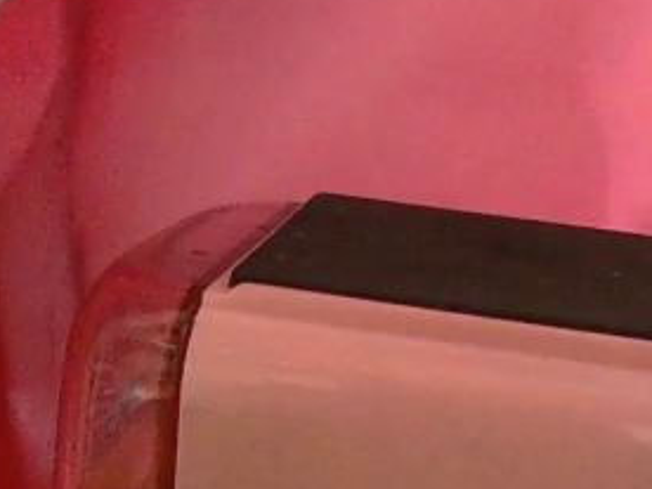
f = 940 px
depth to pixel (x=419, y=426) (centimeters) = 6.2
pixel (x=549, y=416) distance to camera (centimeters) = 6.1
est. distance pixel (x=237, y=315) to pixel (x=239, y=383) (centimeters) = 0.5
range pixel (x=419, y=426) to pixel (x=511, y=461) (centimeters) = 0.7
camera range to pixel (x=256, y=350) (centimeters) = 6.2
